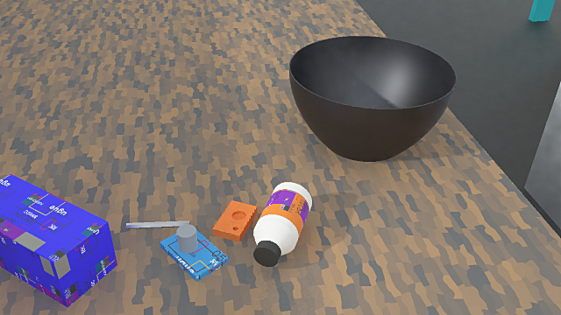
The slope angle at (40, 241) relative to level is 0°.
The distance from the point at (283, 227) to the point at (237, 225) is 3.2 inches.
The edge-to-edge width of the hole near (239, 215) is 0.7 inches.
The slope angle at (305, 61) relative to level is 80°.
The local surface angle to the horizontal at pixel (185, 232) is 1°.
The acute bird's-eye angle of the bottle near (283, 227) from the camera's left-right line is 73°.
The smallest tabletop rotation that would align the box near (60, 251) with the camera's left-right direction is 31°.
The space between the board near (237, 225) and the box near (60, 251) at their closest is 4.7 inches.
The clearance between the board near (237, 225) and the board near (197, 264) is 0.6 inches.
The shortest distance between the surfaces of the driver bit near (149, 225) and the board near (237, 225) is 1.3 inches.
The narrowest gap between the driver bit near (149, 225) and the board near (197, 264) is 0.2 inches.
